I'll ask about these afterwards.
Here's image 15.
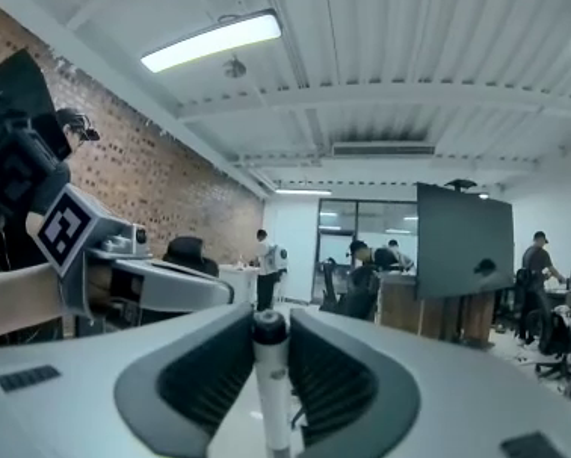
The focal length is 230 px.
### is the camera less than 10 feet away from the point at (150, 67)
yes

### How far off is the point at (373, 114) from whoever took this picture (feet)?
8.2

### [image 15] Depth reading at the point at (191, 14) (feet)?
4.0

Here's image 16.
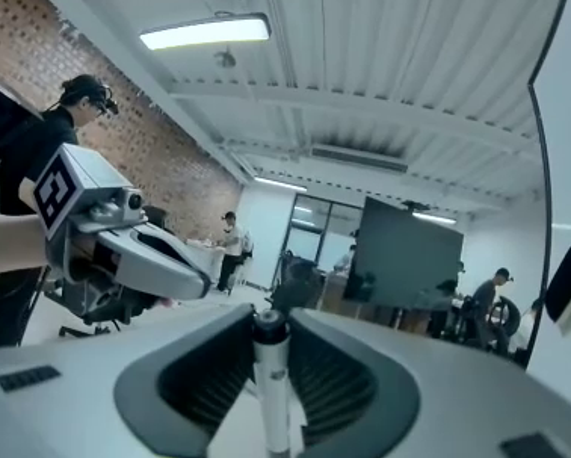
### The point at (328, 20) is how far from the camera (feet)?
4.2

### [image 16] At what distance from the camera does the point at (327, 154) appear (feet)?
10.2

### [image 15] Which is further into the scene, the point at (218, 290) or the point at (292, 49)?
point at (292, 49)

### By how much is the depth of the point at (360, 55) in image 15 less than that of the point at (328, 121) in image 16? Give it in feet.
3.8

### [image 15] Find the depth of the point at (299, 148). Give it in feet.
11.9

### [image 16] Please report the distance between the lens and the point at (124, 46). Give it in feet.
5.3

